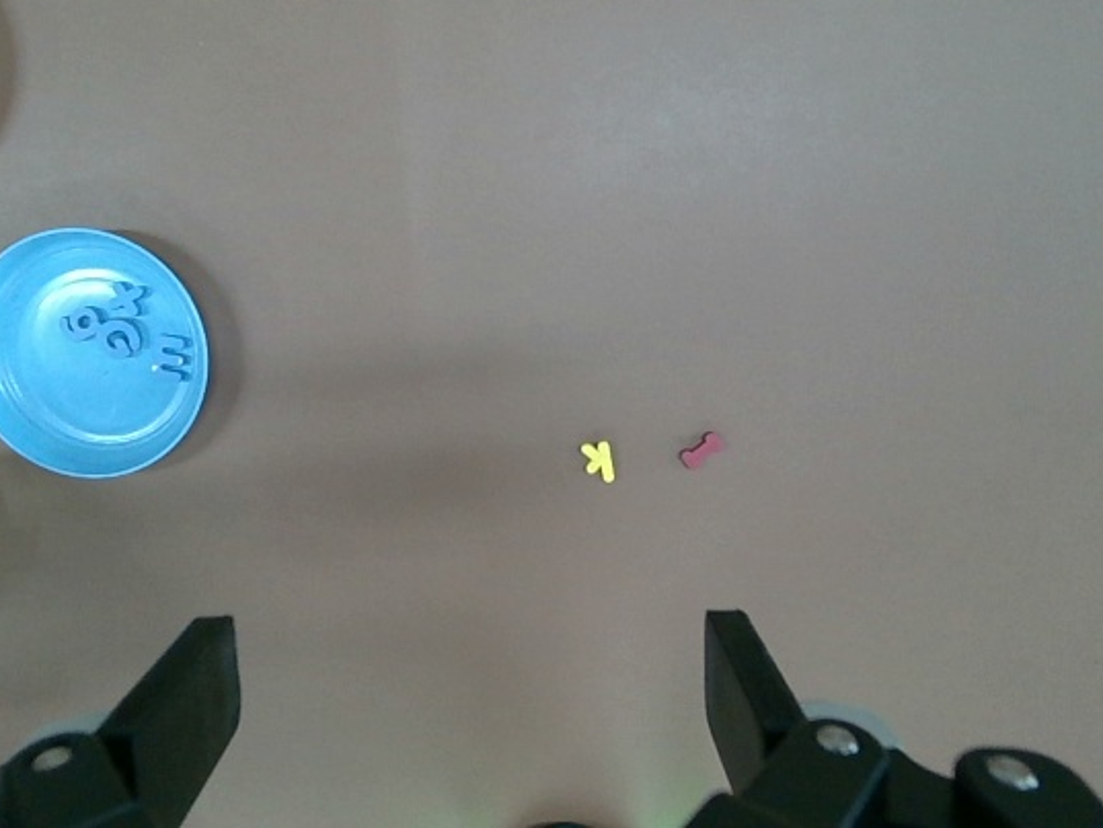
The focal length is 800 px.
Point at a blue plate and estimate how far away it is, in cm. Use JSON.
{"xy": [83, 346], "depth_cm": 63.1}
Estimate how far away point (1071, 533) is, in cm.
63.7
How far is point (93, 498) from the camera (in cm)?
66.1
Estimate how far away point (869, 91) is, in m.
0.592
